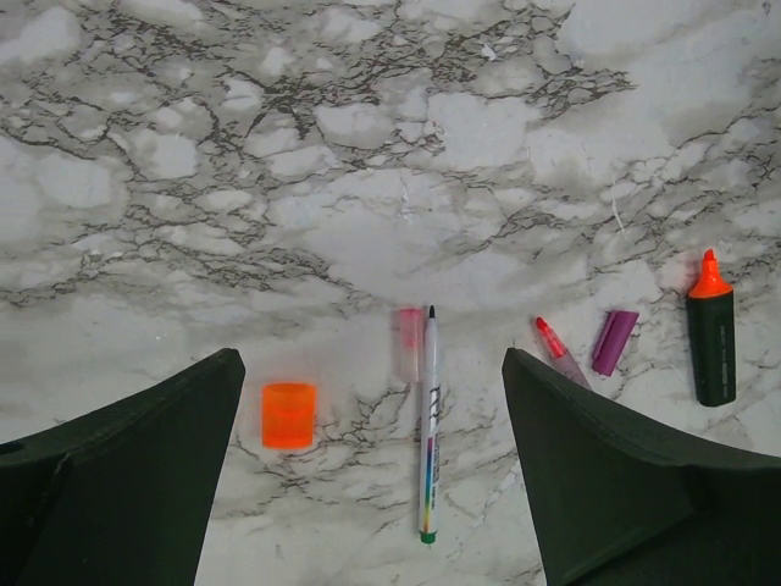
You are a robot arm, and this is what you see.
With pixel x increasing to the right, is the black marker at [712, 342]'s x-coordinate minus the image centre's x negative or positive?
positive

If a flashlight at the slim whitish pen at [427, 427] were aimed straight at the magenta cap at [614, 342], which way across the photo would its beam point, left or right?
right

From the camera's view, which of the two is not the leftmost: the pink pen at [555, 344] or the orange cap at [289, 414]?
the pink pen

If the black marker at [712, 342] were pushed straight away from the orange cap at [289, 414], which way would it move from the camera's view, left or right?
right

